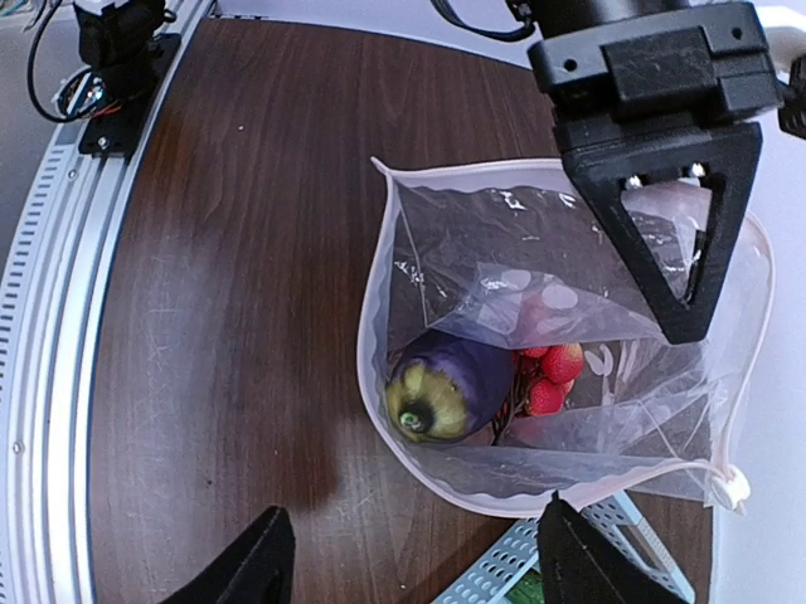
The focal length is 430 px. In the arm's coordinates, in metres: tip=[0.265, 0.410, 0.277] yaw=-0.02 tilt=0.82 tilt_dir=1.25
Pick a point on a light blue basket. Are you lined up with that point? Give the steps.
Light blue basket: pixel (496, 571)
Going straight down, the gripper lands at: (322, 473)
Error right in the image ≈ 0.130 m
Error up in the image ≈ -0.084 m
Image right, in the arm's axes = (cos(yaw), sin(yaw)) = (cos(-0.02), sin(-0.02)) = (1.000, -0.020)
Image up, in the arm's axes = (-sin(yaw), cos(yaw)) = (0.020, 1.000)
Move = error right · image right + error up · image up = 0.130 · (1.000, -0.020) + (-0.084) · (0.020, 1.000) = (0.128, -0.087) m
Goal = tip + move = (0.265, 0.410) + (0.128, -0.087) = (0.393, 0.323) m
Length of the move = √(0.128² + (-0.087)²) = 0.155 m
Lined up (within 0.02 m)? 0.155 ≥ 0.02, so no
